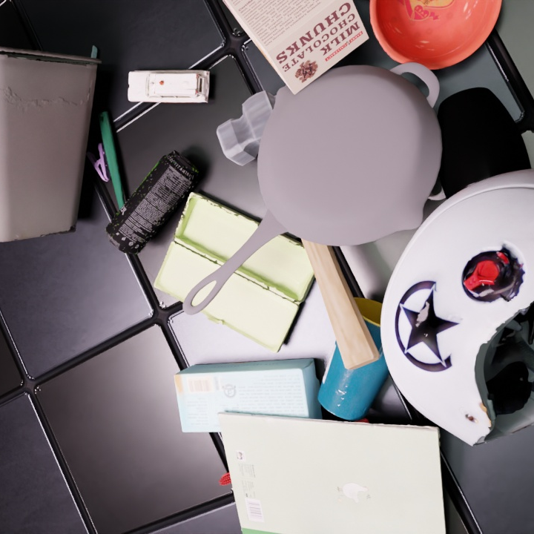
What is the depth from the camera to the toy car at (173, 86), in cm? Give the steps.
Opposite edges: (128, 86), (209, 86)
Actual size parallel to the image plane ~ 10.0 cm
Apparent size = 209 - 128 = 81 px
Focal length ~ 680 px
Depth = focal length * actual size / apparent size = 680 * 10.0 / 81 = 84.0 cm
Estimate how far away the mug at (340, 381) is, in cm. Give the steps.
Opposite edges: (380, 302), (335, 416)
Actual size parallel to the image plane ~ 13.6 cm
Apparent size = sqrt((380 - 335)**2 + (416 - 302)**2) = 123 px
Depth = focal length * actual size / apparent size = 680 * 13.6 / 123 = 75.2 cm
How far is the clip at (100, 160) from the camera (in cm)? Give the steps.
Opposite edges: (99, 142), (107, 182)
Actual size parallel to the image plane ~ 5.4 cm
Apparent size = sqrt((107 - 99)**2 + (182 - 142)**2) = 41 px
Depth = focal length * actual size / apparent size = 680 * 5.4 / 41 = 89.6 cm
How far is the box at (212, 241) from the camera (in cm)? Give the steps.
Opposite edges: (173, 235), (303, 301)
Actual size parallel to the image plane ~ 17.8 cm
Apparent size = sqrt((303 - 173)**2 + (301 - 235)**2) = 146 px
Depth = focal length * actual size / apparent size = 680 * 17.8 / 146 = 82.9 cm
